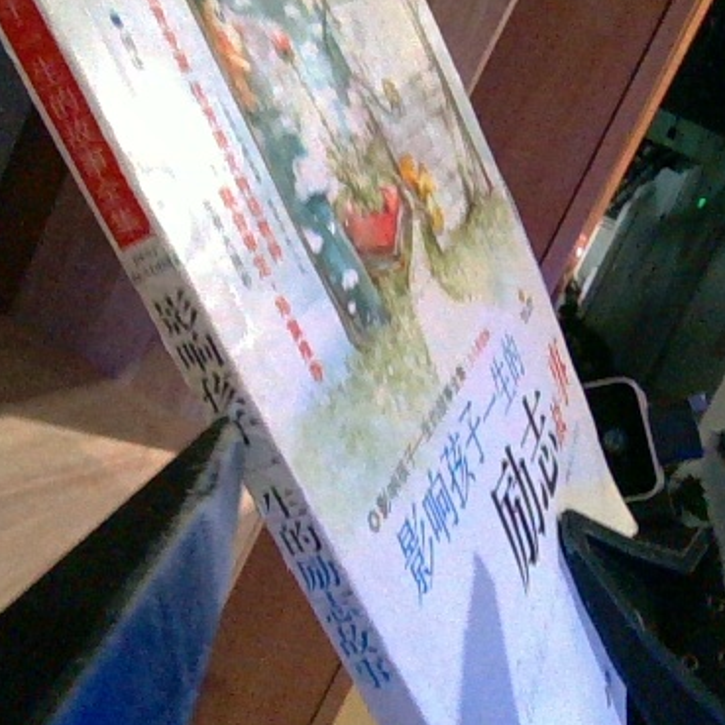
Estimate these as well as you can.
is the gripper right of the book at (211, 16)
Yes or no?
Yes.
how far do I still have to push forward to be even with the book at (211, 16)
~6.1 cm.
